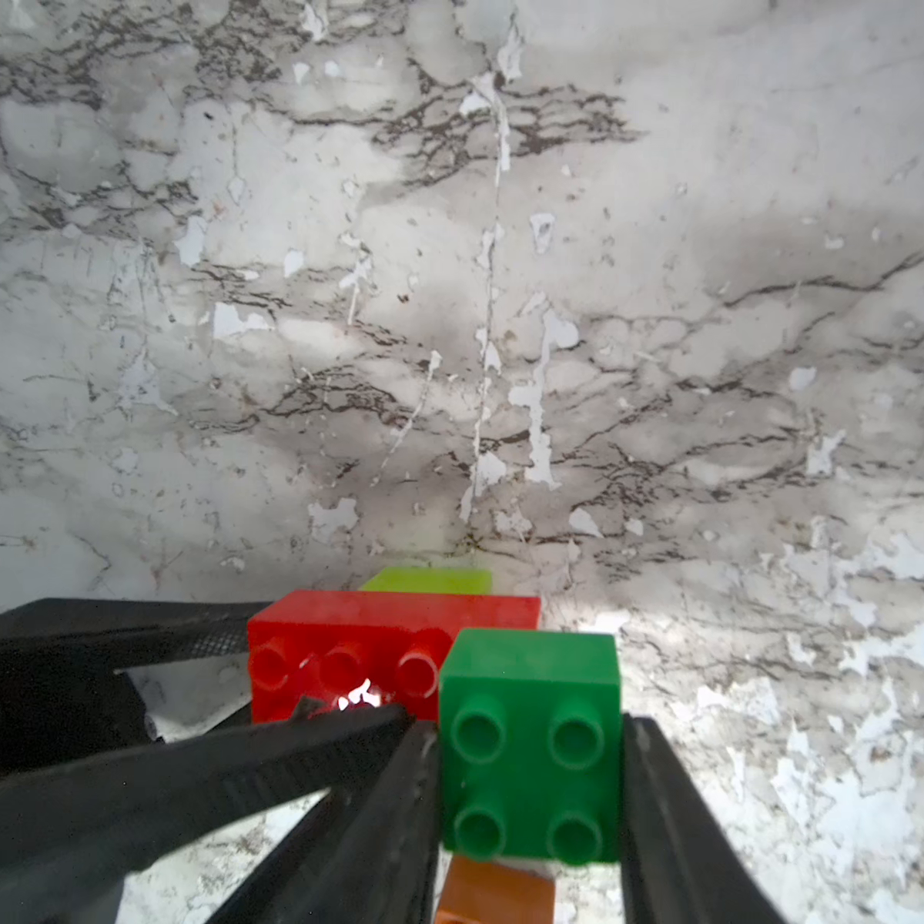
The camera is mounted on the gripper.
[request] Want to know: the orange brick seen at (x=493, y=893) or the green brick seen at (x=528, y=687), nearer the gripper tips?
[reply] The green brick.
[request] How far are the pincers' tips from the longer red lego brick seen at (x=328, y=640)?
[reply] Around 46 mm.
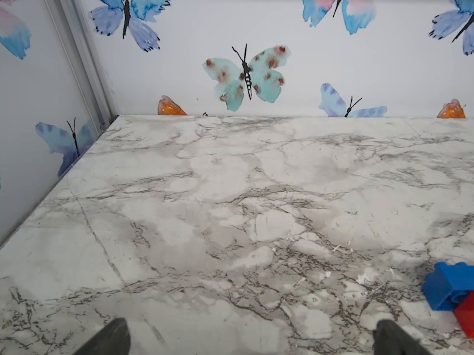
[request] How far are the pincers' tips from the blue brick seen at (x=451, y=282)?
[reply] Around 178 mm.
